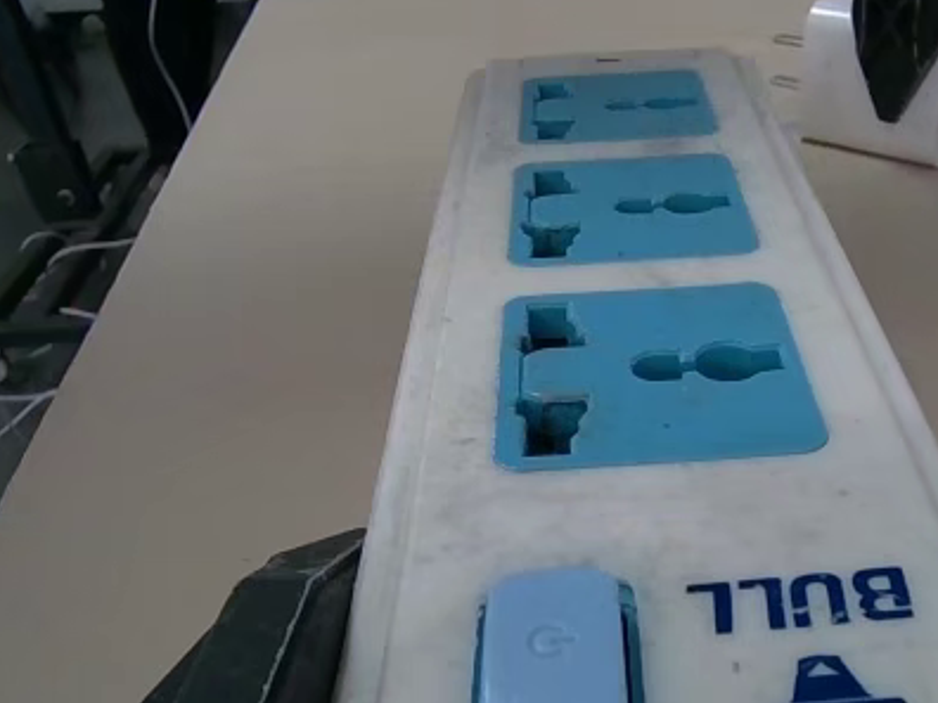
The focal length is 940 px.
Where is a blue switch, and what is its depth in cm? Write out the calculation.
Location: (555, 699)
Opposite edges: (479, 675), (626, 675)
Apparent size = 626 - 479 = 147 px
Actual size ≈ 1.0 cm
Distance = focal length × actual size / apparent size = 940 × 1.0 / 147 = 6.4 cm
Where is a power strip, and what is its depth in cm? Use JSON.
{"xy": [697, 699], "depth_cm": 6.7}
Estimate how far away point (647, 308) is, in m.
0.109
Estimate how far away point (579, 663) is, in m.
0.066
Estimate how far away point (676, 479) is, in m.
0.084
